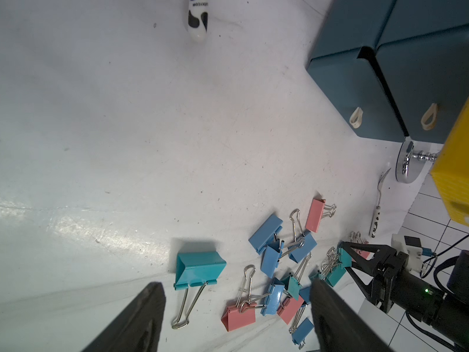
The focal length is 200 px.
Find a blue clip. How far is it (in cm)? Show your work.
Position in the image: (271, 228)
Endpoints: (253, 248), (280, 219)
Apparent span = √((280 - 253)² + (248 - 219)²) = 40 px
Physical span ≈ 5.2 cm
Depth = focal length × physical span / apparent span = 200 × 5.2 / 40 = 26.0 cm
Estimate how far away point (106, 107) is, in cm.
14.9
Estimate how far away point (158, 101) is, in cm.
16.7
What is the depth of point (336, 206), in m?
0.387
